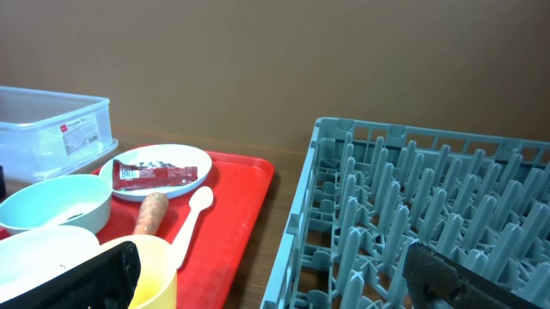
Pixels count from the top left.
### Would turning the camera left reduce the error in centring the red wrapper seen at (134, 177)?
yes

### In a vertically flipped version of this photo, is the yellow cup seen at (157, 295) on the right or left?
left

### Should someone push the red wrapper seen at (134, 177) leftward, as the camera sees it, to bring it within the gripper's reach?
no

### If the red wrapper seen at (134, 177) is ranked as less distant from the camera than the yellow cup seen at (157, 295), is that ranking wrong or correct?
wrong

